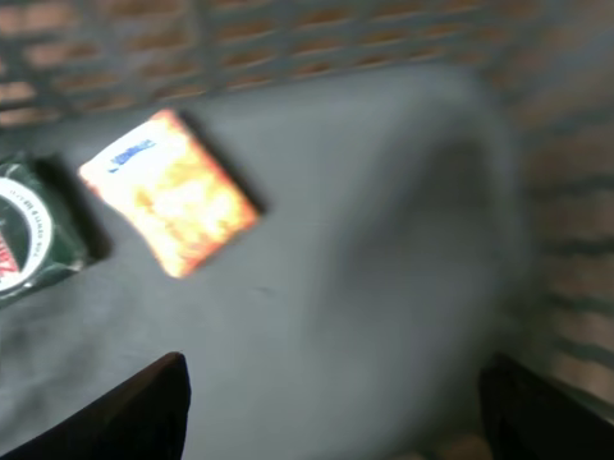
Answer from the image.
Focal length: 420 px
If this photo were mirrored left-to-right, would the orange tissue pack appear on the right or left of the white-green package? Left.
Pushing it toward the image centre, which direction does the orange tissue pack go: right or left? Right.
Stitching this image onto the right end of a panorama, would the white-green package sit nearer the stitch line than the far edge? Yes.
